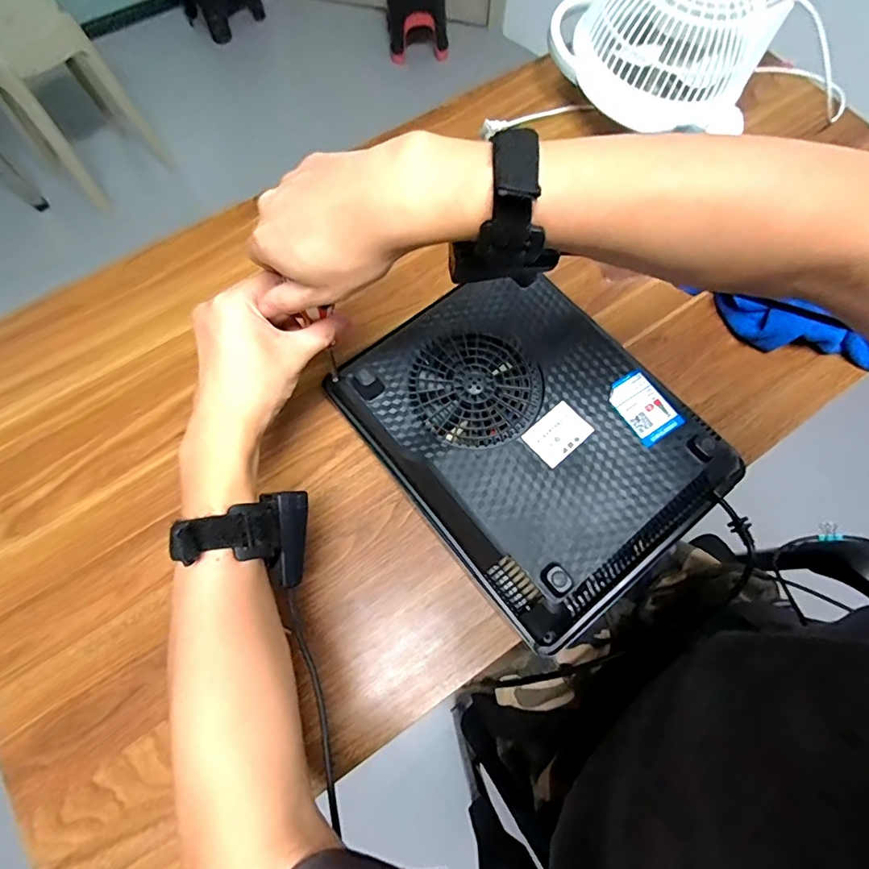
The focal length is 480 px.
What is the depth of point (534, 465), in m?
0.440
